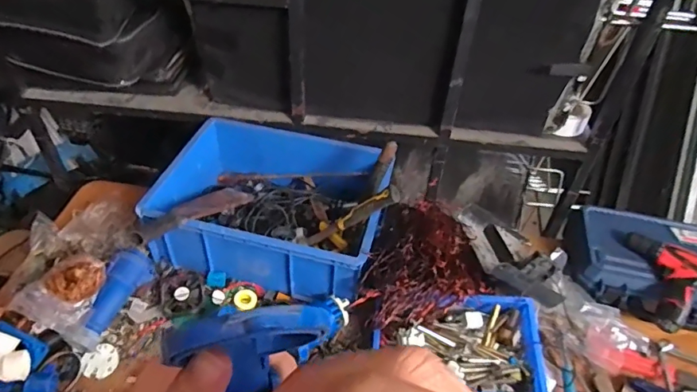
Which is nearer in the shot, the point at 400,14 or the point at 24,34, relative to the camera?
the point at 24,34

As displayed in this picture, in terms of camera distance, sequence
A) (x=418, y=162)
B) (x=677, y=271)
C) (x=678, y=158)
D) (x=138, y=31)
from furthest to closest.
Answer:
(x=678, y=158)
(x=418, y=162)
(x=138, y=31)
(x=677, y=271)

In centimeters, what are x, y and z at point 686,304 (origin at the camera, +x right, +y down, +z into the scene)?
(68.0, 21.9, 97.7)

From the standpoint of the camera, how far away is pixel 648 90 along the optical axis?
1.95 m

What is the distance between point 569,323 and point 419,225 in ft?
1.27

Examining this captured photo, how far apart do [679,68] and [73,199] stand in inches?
81.13

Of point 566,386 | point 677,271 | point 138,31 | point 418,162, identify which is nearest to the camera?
point 566,386

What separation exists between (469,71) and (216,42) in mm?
608

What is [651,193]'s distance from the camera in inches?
74.83

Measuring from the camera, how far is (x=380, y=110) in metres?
1.46

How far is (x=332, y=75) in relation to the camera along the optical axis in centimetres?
140.9

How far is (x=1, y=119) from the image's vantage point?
1.67 meters

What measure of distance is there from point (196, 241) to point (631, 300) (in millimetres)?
917

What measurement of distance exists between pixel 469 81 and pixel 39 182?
4.919 ft

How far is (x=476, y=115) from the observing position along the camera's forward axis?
124.1 centimetres

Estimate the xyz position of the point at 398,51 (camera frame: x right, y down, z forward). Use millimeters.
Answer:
(140, -407, 1368)

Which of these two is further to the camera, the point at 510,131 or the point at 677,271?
the point at 510,131

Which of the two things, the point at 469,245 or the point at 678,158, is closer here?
the point at 469,245

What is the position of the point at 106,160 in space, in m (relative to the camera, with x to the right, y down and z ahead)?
(-1.048, -0.153, 2.099)

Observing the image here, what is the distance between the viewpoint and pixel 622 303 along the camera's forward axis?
3.397ft

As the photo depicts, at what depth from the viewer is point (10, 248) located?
1.48m

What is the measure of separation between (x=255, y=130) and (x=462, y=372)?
78.3cm

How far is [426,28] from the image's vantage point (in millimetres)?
1323
